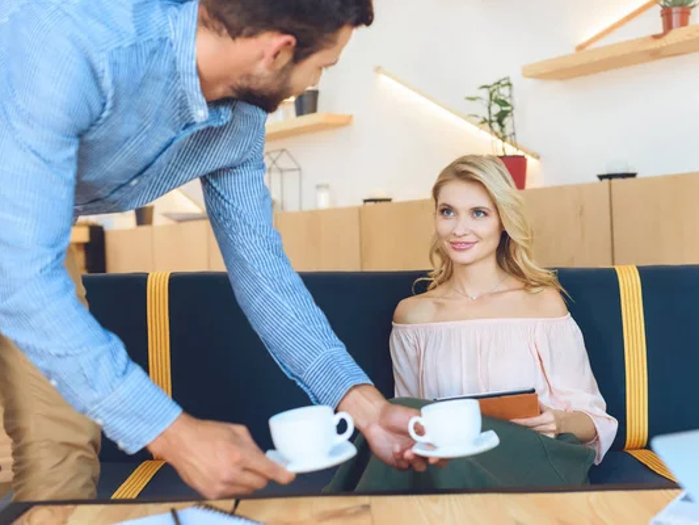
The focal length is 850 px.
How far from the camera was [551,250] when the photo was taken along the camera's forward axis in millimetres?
3247

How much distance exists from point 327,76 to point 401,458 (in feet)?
14.0

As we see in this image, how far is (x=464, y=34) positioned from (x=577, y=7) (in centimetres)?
76

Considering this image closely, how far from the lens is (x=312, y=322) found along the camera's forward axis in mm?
1466

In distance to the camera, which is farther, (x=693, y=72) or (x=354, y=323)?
(x=693, y=72)

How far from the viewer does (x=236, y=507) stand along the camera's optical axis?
3.48ft

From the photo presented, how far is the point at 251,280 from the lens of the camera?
4.93 ft

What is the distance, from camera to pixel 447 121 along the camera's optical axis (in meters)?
4.41

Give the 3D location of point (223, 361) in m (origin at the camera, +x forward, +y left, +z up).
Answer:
(2.12, 0.31, -0.25)

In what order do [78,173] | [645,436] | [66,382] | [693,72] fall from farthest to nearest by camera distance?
[693,72], [645,436], [78,173], [66,382]

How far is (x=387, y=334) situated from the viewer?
215 centimetres

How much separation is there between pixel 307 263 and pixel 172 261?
1.45 m

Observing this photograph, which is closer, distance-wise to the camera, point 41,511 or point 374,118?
point 41,511

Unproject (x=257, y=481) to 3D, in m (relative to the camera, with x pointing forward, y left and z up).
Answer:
(1.01, 0.11, -0.26)

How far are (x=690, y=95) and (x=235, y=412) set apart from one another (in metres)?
2.17

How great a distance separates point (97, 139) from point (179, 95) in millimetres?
127

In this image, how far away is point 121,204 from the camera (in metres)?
1.40

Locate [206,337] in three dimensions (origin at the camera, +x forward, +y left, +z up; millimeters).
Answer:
(2129, 359, -189)

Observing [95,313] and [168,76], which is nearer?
[168,76]

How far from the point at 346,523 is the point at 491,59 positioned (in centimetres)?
346

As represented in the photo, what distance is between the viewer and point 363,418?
135cm

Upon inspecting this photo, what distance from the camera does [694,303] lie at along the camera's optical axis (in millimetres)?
2042

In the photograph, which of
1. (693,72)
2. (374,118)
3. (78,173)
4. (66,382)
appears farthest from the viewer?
(374,118)
